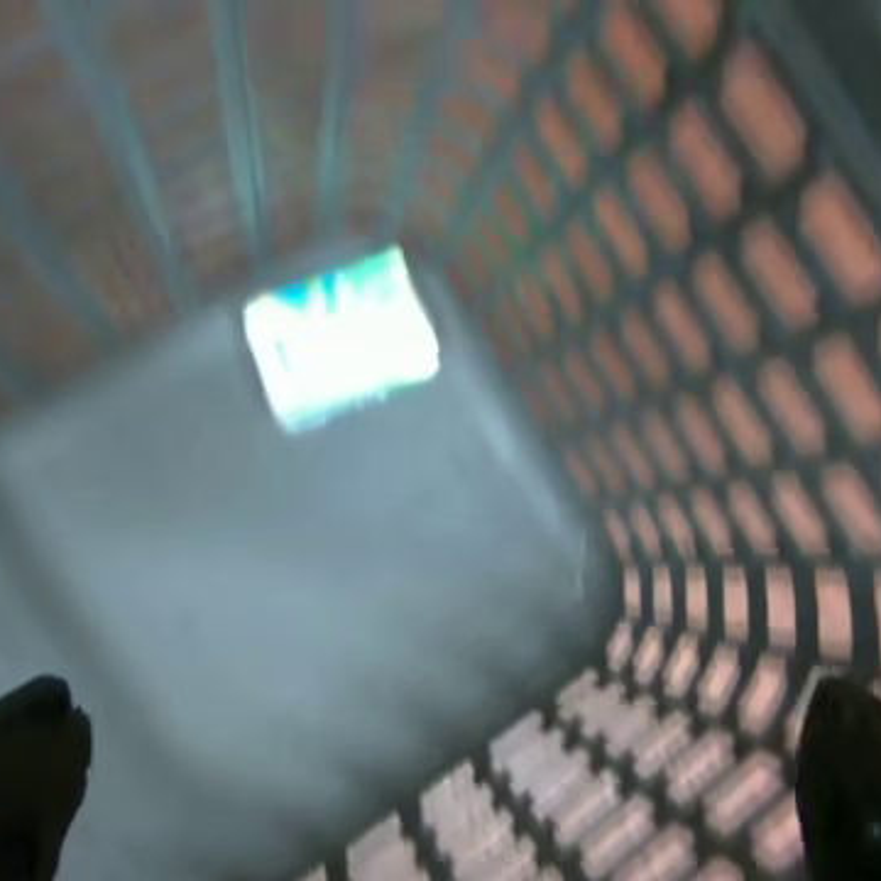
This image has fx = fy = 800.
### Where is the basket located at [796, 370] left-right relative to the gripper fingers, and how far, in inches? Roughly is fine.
4in right

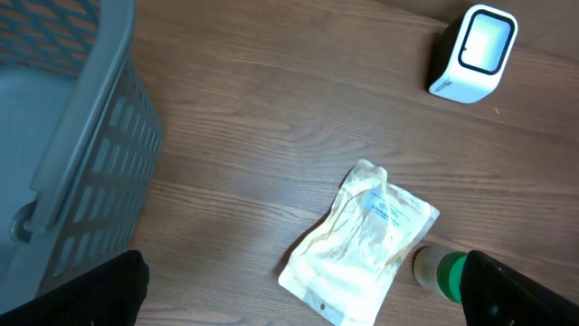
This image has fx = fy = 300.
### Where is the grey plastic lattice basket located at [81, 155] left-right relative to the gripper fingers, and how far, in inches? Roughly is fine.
5in left

